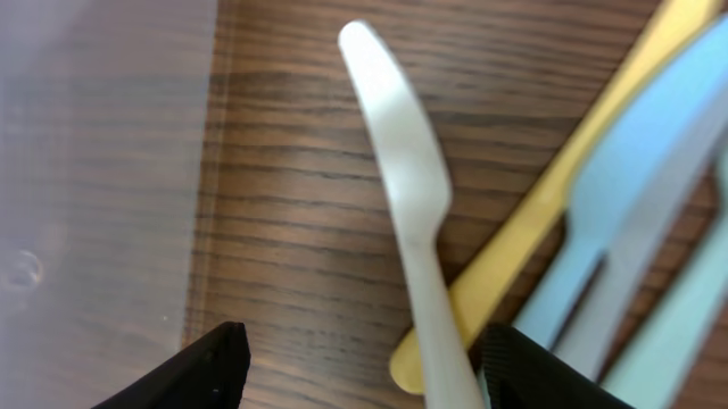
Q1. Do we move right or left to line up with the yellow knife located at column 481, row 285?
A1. right

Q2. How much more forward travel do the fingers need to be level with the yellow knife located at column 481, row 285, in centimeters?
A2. 4.2

